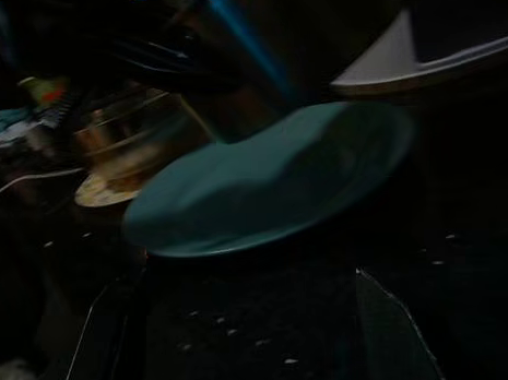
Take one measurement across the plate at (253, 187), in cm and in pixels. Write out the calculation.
True size ≈ 20.4 cm
Opposite edges: (127, 237), (413, 125)
Size in pixels = √((413 - 127)² + (237 - 125)²) = 307 px
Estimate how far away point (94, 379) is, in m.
0.068
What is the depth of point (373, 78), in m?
0.428
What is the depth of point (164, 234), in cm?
31.8
